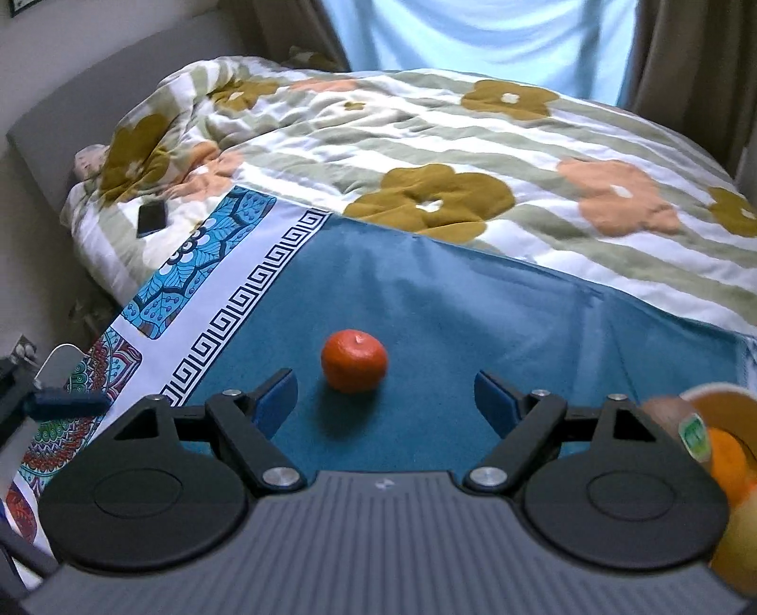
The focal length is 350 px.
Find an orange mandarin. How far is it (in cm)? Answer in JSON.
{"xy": [354, 360], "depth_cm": 18.9}
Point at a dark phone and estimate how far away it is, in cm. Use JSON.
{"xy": [153, 218], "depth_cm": 69.3}
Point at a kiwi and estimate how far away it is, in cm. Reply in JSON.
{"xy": [672, 421], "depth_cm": 10.3}
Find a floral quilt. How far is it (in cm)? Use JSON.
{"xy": [473, 142], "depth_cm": 72.5}
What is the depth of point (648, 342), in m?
0.198
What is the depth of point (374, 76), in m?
1.002
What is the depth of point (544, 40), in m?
0.980
